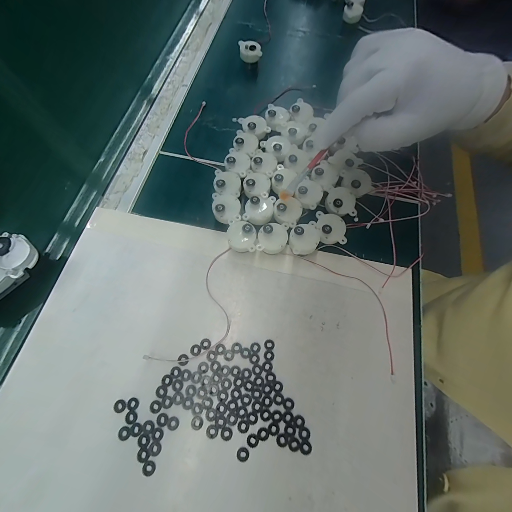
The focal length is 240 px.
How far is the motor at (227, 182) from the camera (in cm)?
29.4
